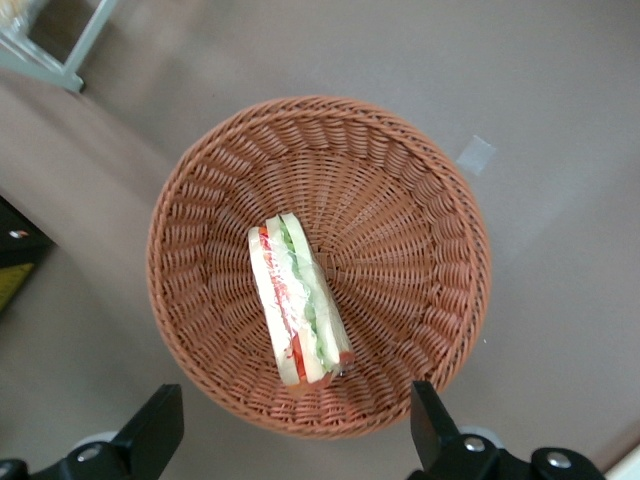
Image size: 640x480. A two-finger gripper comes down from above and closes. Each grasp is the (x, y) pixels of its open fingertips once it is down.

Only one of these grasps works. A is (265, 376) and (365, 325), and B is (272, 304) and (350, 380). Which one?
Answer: A

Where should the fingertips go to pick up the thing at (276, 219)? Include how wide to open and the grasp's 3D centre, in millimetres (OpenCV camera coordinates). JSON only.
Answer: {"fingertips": [[247, 318], [350, 300]], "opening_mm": 82, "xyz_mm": [-19, 49, 298]}

